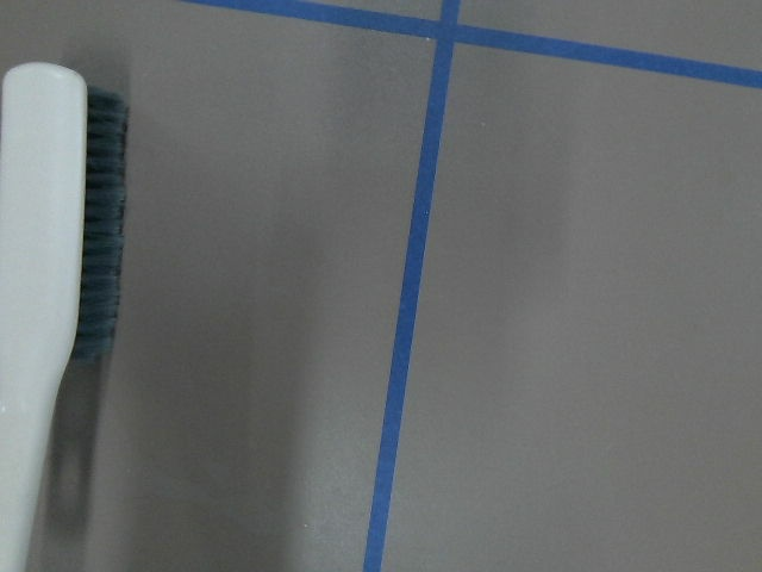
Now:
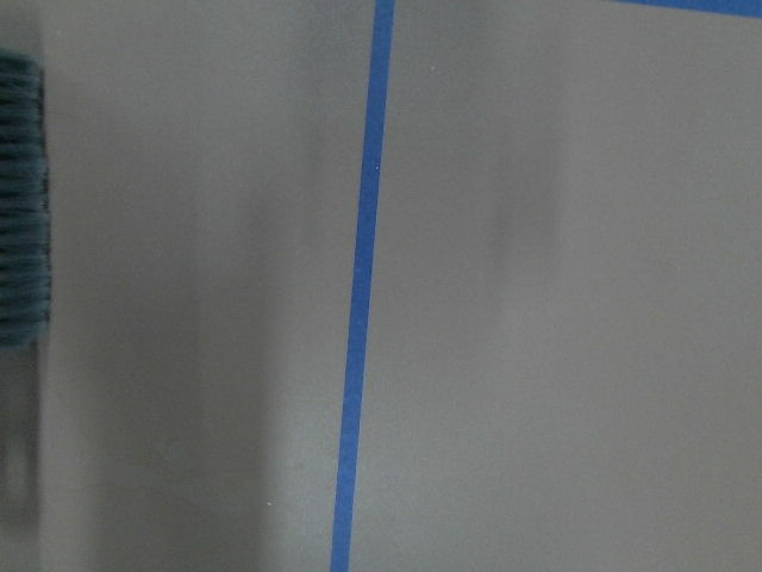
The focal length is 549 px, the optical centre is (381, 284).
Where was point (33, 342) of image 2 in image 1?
[97, 356]
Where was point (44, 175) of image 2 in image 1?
[121, 202]
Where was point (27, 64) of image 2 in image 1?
[116, 103]
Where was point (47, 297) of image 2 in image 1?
[114, 314]
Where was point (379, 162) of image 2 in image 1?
[429, 207]
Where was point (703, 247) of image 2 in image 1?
[731, 303]
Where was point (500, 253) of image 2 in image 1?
[538, 298]
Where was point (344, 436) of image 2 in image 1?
[381, 464]
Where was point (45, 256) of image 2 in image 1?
[116, 277]
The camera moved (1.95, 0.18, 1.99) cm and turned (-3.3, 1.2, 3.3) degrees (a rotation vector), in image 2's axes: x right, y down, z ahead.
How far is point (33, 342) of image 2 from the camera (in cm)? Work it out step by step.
In image 1: (97, 356)
Lens distortion: small
Corrected for the turn = (97, 356) rotated by (3.3, -1.2, -3.3) degrees = (88, 341)
Parallax in x = 88 - 33 = 55 px
Pixels from centre = 88 - 381 = -293 px
Depth = (focal length × move right - pixels from centre × move ahead) / parallax = (549 × 1.95 - (-293) × 1.99) / 55 = (1070.55 - (-583.07)) / 55 = 1653.62 / 55 = 30.1 cm
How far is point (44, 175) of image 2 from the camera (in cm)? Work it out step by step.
In image 1: (121, 202)
Lens distortion: small
Corrected for the turn = (121, 202) rotated by (3.3, -1.2, -3.3) degrees = (99, 184)
Parallax in x = 99 - 44 = 55 px
Pixels from centre = 99 - 381 = -282 px
Depth = (focal length × move right - pixels from centre × move ahead) / parallax = (549 × 1.95 - (-282) × 1.99) / 55 = (1070.55 - (-561.18)) / 55 = 1631.73 / 55 = 29.7 cm
